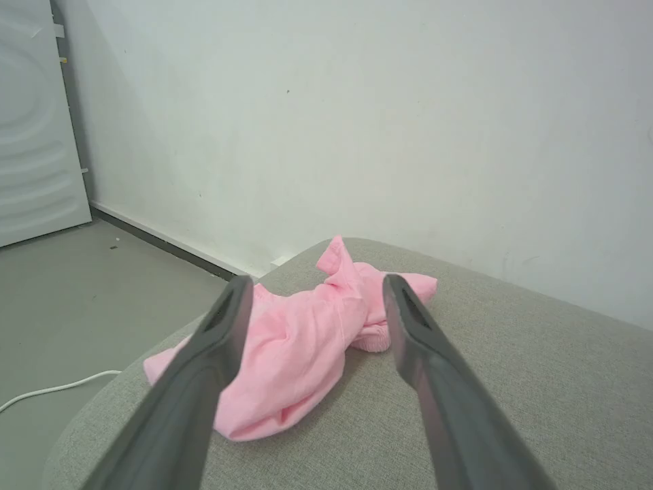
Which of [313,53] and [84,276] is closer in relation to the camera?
[313,53]

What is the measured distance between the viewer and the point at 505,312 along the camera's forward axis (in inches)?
15.69

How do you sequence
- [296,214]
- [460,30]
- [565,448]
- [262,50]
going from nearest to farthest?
[565,448]
[460,30]
[262,50]
[296,214]

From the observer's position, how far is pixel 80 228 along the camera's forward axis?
1365 mm

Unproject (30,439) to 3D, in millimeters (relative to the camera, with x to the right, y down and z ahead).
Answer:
(-541, 357, 599)

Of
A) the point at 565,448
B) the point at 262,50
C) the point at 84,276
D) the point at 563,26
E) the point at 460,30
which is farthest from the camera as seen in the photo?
the point at 84,276

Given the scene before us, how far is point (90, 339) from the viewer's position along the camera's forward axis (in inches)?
32.77

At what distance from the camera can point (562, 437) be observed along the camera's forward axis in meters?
0.249

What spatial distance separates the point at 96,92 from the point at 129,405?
1232 mm

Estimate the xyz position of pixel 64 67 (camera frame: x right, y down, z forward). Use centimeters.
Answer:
(-91.8, -62.2, 113.9)

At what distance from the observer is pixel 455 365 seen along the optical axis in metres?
0.071

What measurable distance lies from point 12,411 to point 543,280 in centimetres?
104.3

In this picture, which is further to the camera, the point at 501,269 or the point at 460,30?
the point at 501,269

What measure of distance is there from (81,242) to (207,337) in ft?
4.866

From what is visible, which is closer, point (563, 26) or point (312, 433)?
point (312, 433)

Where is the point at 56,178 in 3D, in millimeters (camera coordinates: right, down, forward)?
(-948, -232, 1159)

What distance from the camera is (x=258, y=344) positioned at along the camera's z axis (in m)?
0.265

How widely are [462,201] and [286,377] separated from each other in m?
0.506

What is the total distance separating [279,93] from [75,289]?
2.755 ft

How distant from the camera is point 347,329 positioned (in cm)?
28.3

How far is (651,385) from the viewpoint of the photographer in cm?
30.4

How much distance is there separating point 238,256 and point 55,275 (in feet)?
1.941

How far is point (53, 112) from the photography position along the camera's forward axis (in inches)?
42.57
